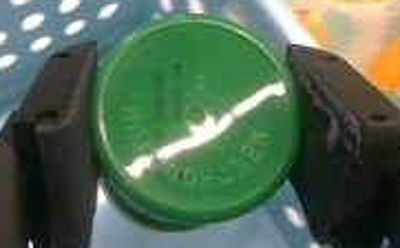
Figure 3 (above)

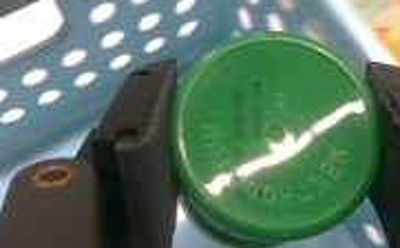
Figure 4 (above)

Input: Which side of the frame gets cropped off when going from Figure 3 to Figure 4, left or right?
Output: Right
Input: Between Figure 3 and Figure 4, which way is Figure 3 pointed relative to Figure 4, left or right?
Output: Right
